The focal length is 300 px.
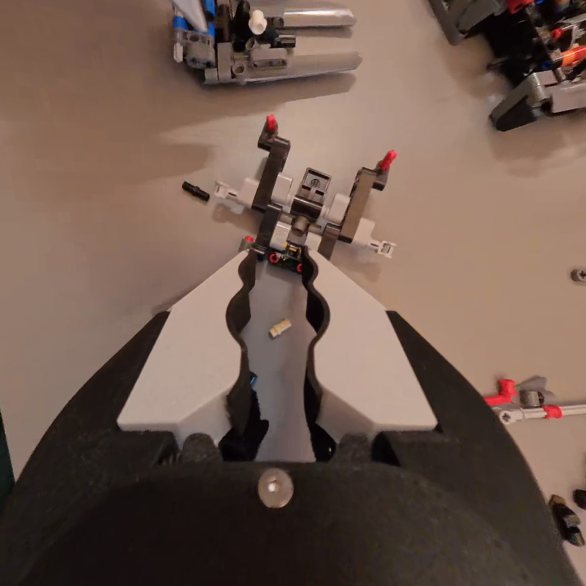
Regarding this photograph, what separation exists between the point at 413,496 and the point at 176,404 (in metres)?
0.05

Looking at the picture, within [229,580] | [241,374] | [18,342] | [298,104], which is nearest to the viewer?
[229,580]

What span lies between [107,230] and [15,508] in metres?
0.15

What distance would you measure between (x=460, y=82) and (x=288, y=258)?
6.59 inches

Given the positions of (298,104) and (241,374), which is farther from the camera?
(298,104)

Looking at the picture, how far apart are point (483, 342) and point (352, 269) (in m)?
0.09

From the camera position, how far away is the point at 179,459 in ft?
0.21

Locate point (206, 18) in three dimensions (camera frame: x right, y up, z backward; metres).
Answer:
(-0.038, 0.120, -0.123)

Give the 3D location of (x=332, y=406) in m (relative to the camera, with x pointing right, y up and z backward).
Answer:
(0.009, -0.026, -0.071)

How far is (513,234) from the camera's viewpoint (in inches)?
7.56

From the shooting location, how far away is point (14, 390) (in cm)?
15.3

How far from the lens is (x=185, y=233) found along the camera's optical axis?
170 mm

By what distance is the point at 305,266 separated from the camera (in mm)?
127

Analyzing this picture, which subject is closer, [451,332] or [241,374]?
[241,374]

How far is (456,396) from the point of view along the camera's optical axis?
0.237 feet

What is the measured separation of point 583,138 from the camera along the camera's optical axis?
203 millimetres

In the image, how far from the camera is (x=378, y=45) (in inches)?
7.59
